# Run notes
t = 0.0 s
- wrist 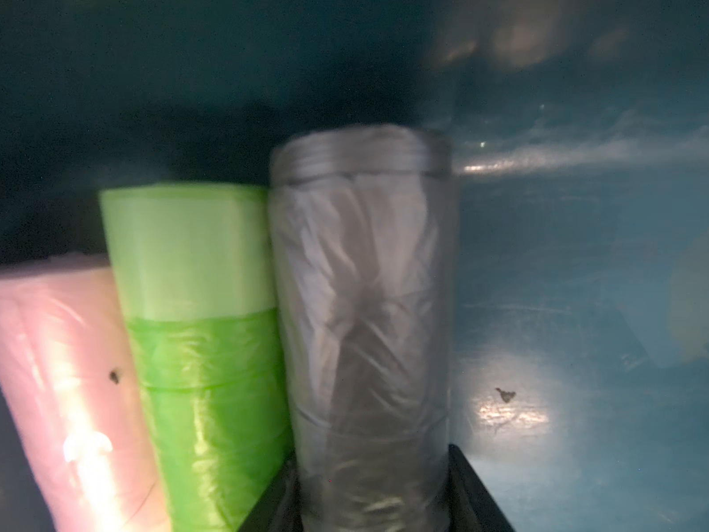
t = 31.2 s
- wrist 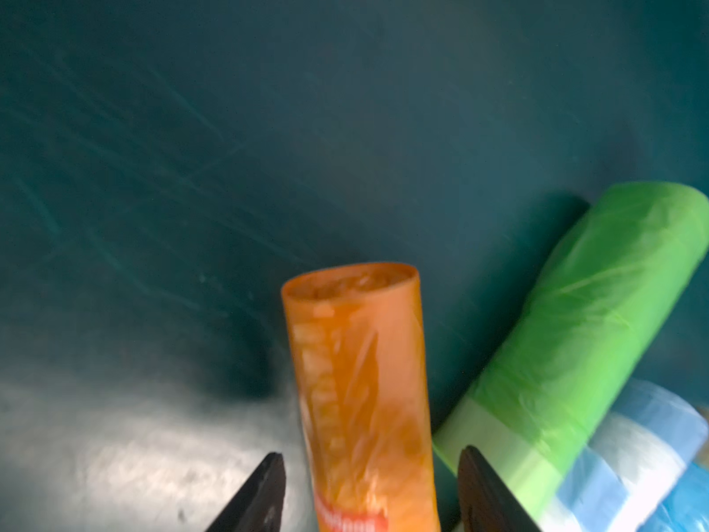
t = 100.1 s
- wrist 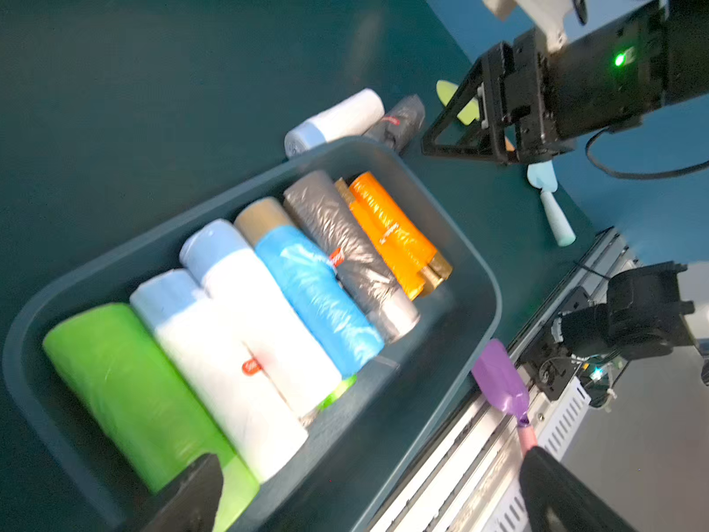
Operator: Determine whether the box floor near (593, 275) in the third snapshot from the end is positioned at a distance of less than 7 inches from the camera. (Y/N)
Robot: Y.
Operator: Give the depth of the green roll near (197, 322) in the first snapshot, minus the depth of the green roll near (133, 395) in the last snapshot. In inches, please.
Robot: -4.1
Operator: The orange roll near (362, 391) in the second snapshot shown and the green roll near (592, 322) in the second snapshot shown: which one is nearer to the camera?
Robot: orange roll
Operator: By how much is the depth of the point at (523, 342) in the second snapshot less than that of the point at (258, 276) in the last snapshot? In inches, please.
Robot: 4.1
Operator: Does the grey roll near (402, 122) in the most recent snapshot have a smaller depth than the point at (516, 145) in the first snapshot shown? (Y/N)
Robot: N.
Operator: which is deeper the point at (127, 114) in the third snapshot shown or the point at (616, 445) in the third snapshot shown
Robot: point at (616, 445) in the third snapshot shown
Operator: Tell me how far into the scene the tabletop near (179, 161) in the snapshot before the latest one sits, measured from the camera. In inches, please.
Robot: 3.6
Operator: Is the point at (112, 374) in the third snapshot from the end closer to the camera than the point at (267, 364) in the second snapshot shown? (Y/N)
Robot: Y.
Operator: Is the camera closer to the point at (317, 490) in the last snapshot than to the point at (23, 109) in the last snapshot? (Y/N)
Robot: Y.
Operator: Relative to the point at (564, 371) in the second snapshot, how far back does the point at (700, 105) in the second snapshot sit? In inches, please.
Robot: 2.5
